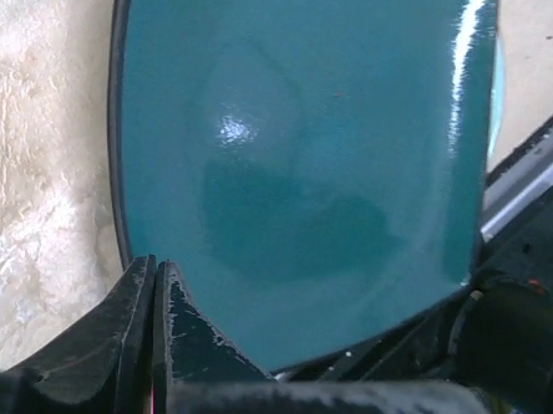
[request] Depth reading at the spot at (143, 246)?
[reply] 0.186 meters
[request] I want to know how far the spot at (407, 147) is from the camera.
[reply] 0.241 meters
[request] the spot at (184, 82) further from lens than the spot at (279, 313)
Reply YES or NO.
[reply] NO
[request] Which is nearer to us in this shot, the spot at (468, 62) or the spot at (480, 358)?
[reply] the spot at (468, 62)
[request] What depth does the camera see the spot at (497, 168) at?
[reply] 0.341 meters
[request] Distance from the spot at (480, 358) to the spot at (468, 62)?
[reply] 0.157 meters
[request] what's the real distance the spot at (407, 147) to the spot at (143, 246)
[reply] 0.122 meters
